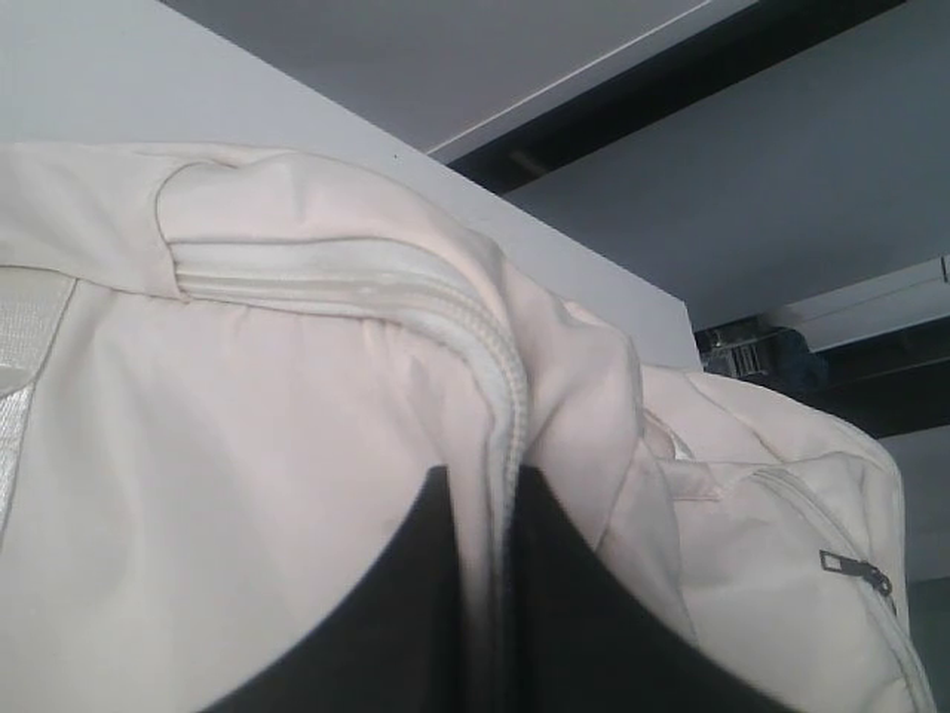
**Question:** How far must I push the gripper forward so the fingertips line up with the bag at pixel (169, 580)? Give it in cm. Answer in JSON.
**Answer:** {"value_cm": 6.1}

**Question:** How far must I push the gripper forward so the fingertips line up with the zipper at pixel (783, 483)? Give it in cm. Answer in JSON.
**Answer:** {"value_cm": 24.2}

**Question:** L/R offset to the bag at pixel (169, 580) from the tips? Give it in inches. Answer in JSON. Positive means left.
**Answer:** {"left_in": 3.3}

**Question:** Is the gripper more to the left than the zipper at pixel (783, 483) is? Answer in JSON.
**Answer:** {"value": true}

